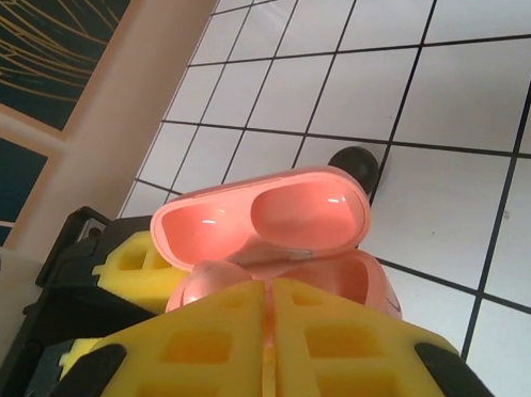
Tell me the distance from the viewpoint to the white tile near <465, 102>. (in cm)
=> It's 33.9 cm away.
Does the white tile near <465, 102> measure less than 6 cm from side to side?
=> No
